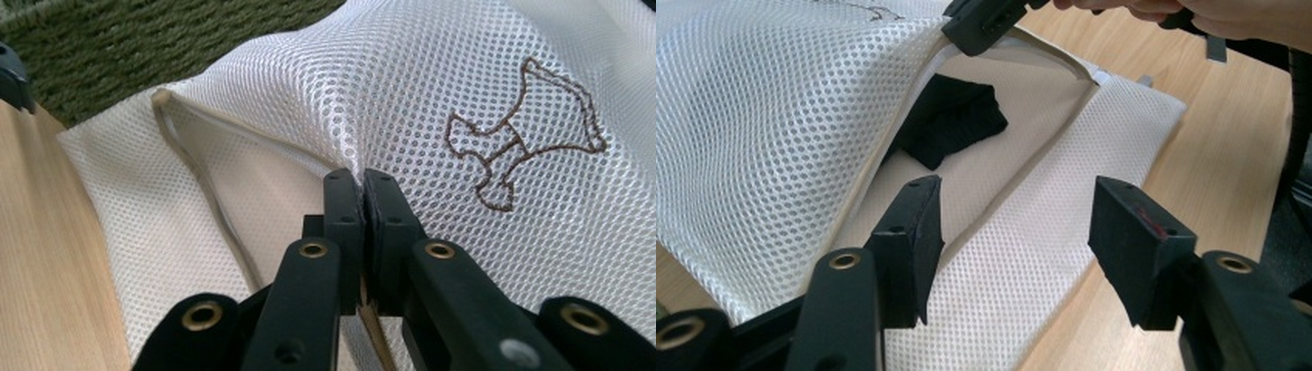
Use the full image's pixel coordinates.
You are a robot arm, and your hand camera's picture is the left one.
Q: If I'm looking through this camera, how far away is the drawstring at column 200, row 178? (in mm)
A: 240
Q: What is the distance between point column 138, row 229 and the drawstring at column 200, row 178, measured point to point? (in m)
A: 0.055
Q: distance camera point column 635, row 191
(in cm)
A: 14.8
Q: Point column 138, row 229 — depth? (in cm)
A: 23.3
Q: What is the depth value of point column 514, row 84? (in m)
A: 0.164
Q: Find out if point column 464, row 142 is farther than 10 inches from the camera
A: no
